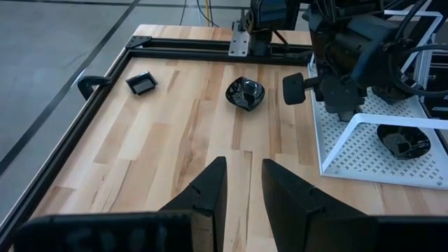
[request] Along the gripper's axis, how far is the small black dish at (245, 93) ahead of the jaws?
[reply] 16.3 inches or so.
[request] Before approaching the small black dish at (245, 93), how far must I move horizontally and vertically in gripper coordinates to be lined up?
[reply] Go 1.3 inches right and 1.8 inches down.
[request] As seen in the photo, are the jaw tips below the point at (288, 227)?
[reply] No.
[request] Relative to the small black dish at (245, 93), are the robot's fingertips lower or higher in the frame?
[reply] In the frame, the robot's fingertips appear lower than the small black dish at (245, 93).
